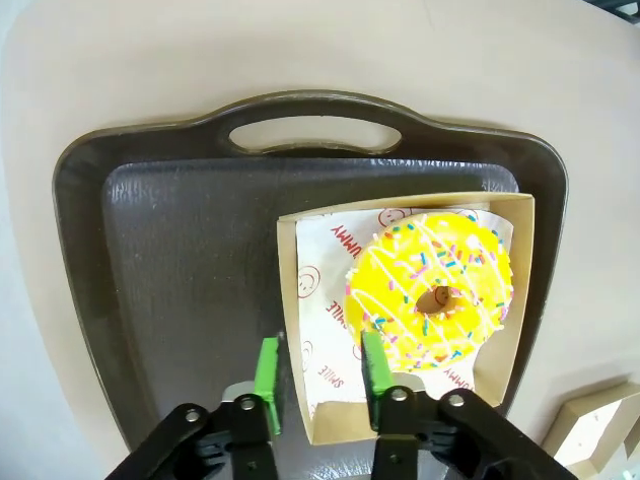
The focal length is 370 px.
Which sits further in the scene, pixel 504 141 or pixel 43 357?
pixel 43 357

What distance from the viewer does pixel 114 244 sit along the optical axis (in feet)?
0.647

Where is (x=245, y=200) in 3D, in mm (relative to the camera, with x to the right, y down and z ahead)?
(-40, -21, 194)

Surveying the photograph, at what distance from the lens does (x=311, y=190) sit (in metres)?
0.194

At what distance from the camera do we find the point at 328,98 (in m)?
0.145

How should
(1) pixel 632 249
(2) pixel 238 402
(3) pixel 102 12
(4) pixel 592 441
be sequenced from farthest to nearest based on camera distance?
(4) pixel 592 441 → (1) pixel 632 249 → (3) pixel 102 12 → (2) pixel 238 402

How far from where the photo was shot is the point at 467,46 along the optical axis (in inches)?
6.93

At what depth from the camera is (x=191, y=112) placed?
180 mm

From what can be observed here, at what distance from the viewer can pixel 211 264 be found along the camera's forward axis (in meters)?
0.204

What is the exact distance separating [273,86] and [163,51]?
2.57 inches

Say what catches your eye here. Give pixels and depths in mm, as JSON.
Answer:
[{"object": "paper-lined cardboard box", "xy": [521, 261], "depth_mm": 177}, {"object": "yellow-iced donut", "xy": [431, 289], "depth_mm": 177}]

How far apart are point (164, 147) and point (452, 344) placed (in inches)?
7.19

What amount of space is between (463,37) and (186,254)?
0.201m

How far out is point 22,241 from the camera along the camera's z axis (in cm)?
19.4

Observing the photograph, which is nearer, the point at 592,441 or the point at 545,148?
the point at 545,148

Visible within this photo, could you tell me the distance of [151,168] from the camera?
185mm

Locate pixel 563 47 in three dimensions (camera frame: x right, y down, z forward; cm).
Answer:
(15.6, -12.4, 17.5)

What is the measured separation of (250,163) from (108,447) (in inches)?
11.18
